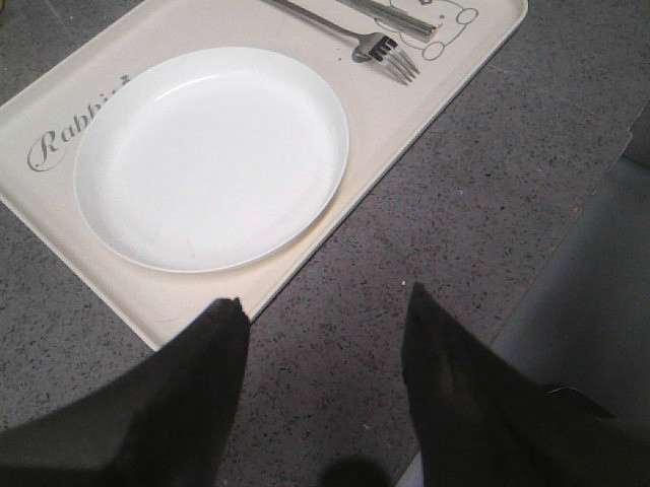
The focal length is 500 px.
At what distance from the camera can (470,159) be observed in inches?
13.21

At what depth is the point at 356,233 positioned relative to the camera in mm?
315

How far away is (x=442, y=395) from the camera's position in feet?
0.315

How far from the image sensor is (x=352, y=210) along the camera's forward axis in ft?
1.064

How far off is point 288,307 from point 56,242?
0.523 feet

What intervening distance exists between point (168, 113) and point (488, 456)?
0.348 meters

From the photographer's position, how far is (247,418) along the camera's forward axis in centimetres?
26.7

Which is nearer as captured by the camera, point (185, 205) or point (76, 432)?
point (76, 432)

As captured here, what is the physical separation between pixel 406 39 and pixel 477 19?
0.059m

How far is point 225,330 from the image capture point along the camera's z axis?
0.104 m

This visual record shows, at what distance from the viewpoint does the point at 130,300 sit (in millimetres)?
302

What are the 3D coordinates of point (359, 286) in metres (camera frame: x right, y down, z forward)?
(0.020, 0.039, 0.298)

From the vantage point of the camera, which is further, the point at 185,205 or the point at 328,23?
the point at 328,23

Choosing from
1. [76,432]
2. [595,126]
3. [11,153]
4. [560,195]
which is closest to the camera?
[76,432]

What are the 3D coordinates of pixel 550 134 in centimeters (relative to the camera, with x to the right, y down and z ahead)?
(15.2, -5.9, 33.9)

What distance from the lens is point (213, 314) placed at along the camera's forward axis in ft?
0.349

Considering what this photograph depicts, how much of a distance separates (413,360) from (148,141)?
0.302 metres

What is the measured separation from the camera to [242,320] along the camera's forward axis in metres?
0.117

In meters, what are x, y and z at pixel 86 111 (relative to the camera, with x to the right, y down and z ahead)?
(-0.184, -0.085, 0.386)

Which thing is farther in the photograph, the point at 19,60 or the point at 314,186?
the point at 19,60

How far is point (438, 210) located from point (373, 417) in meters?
0.132

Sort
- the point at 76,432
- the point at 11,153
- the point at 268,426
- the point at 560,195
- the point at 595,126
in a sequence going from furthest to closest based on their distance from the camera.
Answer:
the point at 11,153, the point at 595,126, the point at 560,195, the point at 268,426, the point at 76,432

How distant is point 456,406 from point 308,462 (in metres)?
0.191
